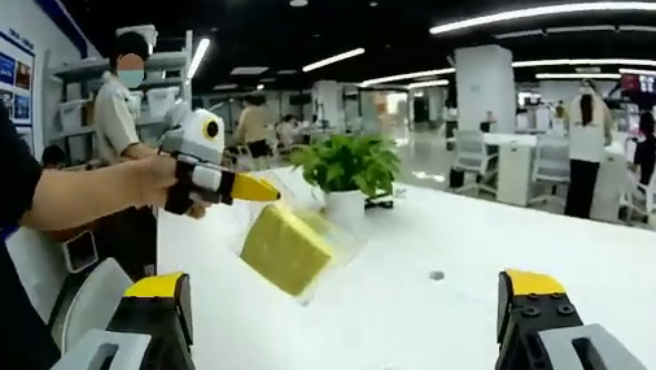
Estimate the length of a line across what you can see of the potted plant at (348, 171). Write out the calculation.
Real span ~ 27.2 cm
Edge pixels: (322, 189), (390, 145)
Apparent span = sqrt((390 - 322)**2 + (189 - 145)**2) = 81 px
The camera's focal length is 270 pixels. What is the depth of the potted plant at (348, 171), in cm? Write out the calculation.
Distance = focal length * real span / apparent span = 270 * 27.2 / 81 = 90.7 cm
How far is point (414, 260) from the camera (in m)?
0.665
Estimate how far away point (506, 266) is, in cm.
55.7
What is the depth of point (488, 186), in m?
3.127
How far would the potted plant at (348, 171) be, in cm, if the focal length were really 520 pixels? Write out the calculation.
Distance = focal length * real span / apparent span = 520 * 27.2 / 81 = 174.6 cm
